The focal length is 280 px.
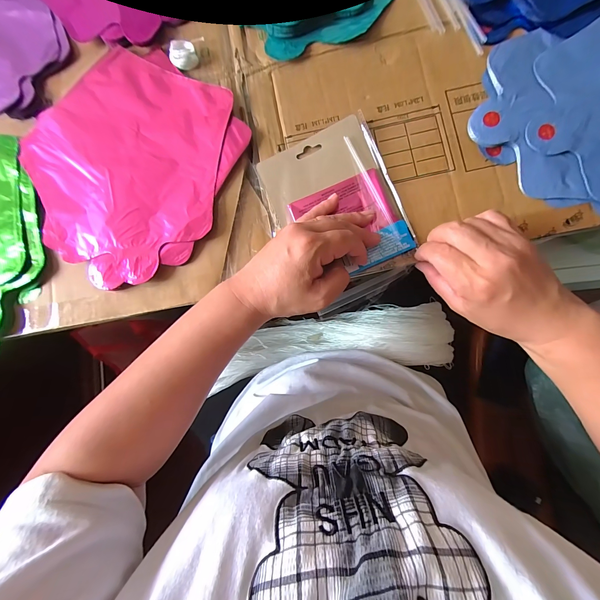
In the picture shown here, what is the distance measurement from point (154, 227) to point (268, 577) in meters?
0.299

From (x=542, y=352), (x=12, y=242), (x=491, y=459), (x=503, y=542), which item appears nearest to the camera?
(x=503, y=542)

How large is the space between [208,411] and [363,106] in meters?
0.463

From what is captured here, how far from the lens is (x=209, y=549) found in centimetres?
15.5

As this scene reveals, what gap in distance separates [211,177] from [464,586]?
1.166ft

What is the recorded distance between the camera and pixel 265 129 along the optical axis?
0.310 metres

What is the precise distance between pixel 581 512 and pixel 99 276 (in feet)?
2.739

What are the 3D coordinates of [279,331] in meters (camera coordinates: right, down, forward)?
(-0.037, 0.055, 0.498)

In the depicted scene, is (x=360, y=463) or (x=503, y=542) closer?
(x=503, y=542)

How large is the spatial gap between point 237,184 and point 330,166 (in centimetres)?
10.1

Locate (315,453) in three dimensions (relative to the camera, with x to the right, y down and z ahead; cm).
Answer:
(1.2, 11.5, 21.4)

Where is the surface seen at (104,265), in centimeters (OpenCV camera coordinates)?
(-20.4, -3.6, 29.8)

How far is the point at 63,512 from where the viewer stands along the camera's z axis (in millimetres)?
178

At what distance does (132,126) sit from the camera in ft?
1.047

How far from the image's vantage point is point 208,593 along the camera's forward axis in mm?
137

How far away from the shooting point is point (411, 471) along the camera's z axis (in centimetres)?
18.7

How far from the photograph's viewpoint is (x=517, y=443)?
1.767 ft

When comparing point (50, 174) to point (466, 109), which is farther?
point (50, 174)

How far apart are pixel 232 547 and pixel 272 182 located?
0.300m

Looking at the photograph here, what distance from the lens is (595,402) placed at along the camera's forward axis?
0.219m

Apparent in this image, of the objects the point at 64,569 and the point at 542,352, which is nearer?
the point at 64,569

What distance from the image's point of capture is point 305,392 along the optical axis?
1.195 feet

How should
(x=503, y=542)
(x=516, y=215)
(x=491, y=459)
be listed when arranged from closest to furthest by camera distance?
(x=503, y=542), (x=516, y=215), (x=491, y=459)
